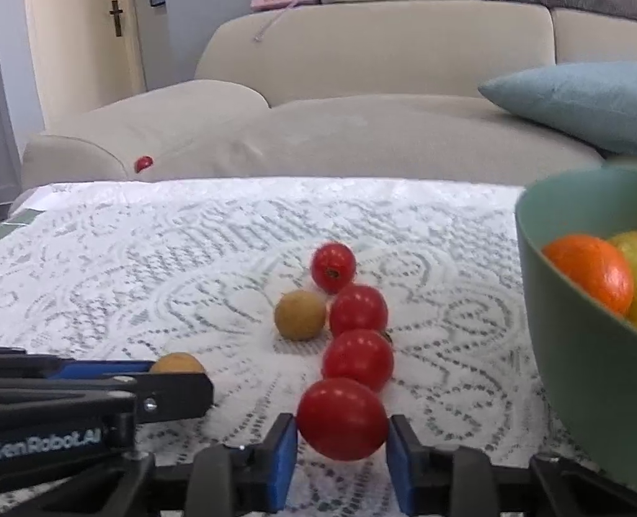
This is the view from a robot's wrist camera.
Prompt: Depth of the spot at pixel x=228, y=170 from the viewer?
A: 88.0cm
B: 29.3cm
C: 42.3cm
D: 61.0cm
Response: D

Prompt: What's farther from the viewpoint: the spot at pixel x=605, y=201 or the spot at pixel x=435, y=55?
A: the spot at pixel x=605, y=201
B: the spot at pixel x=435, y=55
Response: B

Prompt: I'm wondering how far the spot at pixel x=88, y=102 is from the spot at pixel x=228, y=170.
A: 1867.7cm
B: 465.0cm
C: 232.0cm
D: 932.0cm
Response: C

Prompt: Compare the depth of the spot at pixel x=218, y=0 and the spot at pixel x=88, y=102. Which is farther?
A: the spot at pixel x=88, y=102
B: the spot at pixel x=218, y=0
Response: A

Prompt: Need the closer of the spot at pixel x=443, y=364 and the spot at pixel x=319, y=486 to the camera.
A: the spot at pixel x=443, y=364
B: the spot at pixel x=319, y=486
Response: B

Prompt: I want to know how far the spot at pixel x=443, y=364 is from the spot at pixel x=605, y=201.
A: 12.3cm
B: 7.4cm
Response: A

